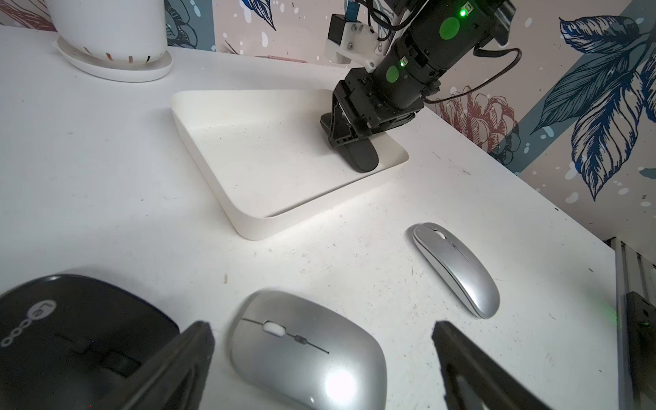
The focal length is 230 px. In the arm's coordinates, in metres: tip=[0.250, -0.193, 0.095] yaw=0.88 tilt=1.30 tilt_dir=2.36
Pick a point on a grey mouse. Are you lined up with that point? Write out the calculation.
Grey mouse: pixel (301, 352)
Where the gripper would land if lowered straight down: (289, 371)
Gap right in the picture ≈ 0.007 m
Gap up in the picture ≈ 0.011 m
Picture right, in the arm's axes = (cos(yaw), sin(yaw)) = (cos(0.88), sin(0.88)) = (0.637, 0.771)
Picture up, in the arm's axes = (-sin(yaw), cos(yaw)) = (-0.771, 0.637)
Move = gap right * picture right + gap up * picture up = 0.007 * (0.637, 0.771) + 0.011 * (-0.771, 0.637) = (-0.004, 0.012) m
Goal = tip + move = (0.250, -0.193) + (-0.004, 0.012) = (0.246, -0.181) m
Distance to move = sqrt((-0.004)^2 + 0.012^2) = 0.013 m
Lined up (within 0.02 m)? 0.013 < 0.02, so yes
